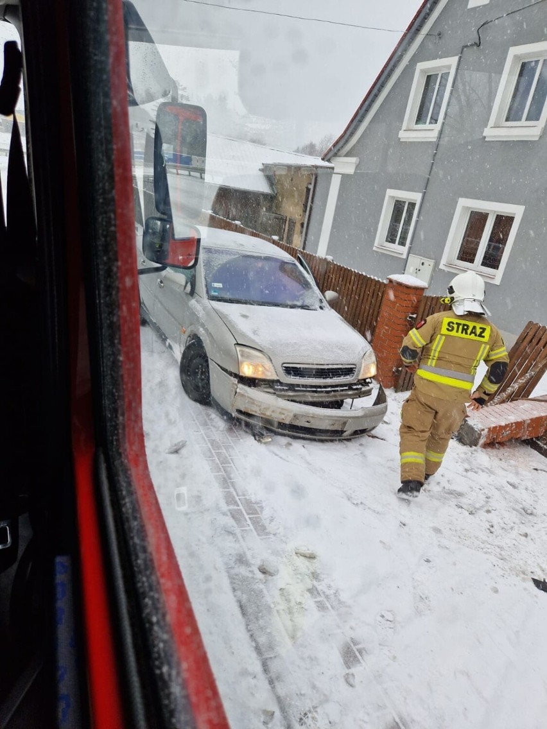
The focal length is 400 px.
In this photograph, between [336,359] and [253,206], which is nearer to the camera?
[336,359]

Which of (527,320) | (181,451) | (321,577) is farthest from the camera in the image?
(527,320)

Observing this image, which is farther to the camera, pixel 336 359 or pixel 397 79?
pixel 397 79

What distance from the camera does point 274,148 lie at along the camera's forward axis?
2.39 meters

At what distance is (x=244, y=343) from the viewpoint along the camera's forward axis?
3402mm

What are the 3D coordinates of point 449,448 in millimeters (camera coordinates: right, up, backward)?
(1917, -915, -4320)

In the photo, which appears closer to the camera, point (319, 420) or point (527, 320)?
point (319, 420)

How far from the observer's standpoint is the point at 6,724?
104 cm

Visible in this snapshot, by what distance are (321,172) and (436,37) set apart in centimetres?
385

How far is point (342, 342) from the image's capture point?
3904 mm

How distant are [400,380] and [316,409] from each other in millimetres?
2474

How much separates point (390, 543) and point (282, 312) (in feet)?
7.62

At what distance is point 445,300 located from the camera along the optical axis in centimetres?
326

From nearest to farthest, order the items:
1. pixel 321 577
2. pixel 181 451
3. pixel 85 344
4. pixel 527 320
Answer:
pixel 85 344, pixel 321 577, pixel 181 451, pixel 527 320

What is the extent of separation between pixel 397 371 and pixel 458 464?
1726 mm

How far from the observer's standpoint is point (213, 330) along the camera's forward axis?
3545mm

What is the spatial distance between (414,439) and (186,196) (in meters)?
2.62

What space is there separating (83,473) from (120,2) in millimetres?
1047

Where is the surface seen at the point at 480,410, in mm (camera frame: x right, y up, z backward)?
(2426, -538, -4637)

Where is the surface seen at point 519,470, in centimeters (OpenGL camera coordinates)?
(259, -111, -417)

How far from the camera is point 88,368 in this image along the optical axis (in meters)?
1.07

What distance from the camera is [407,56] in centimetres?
959

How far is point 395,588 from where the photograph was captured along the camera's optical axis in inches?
94.3
